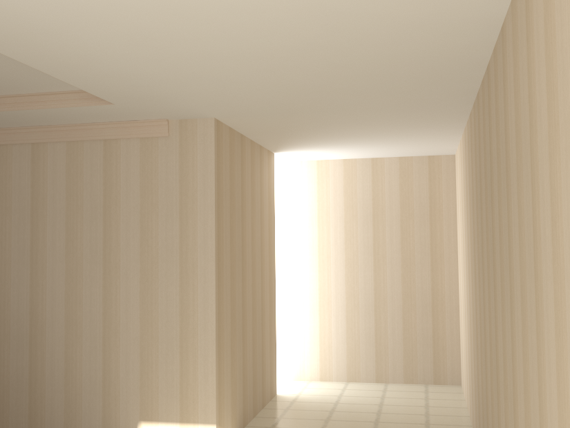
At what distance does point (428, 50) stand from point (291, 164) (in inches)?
160

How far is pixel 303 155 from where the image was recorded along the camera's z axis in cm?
661

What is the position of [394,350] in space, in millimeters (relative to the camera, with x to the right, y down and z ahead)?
(1209, 1504, 6708)

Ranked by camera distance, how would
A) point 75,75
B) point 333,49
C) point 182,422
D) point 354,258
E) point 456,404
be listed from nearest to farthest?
point 333,49, point 75,75, point 182,422, point 456,404, point 354,258

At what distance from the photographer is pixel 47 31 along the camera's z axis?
275 cm

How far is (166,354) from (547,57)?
143 inches

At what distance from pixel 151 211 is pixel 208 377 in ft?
4.30

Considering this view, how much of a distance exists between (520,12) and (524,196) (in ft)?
2.19

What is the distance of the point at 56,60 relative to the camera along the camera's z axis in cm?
318

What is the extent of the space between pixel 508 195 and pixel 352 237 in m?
4.28

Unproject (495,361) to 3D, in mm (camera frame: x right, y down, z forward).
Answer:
(1133, 795, 3264)

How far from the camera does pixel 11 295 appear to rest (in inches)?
194

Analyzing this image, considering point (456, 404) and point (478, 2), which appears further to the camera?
point (456, 404)

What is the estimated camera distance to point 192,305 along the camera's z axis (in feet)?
15.1

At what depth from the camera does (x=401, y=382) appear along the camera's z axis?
6.68m

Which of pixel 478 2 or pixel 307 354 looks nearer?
pixel 478 2

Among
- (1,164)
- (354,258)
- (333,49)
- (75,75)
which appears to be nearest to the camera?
(333,49)

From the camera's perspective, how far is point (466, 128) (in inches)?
196

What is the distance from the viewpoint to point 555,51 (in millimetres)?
1647

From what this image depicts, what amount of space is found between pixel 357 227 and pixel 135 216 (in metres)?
2.90

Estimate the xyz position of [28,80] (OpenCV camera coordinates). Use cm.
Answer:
(-163, -85, 394)

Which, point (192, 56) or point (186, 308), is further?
point (186, 308)

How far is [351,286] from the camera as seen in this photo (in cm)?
685
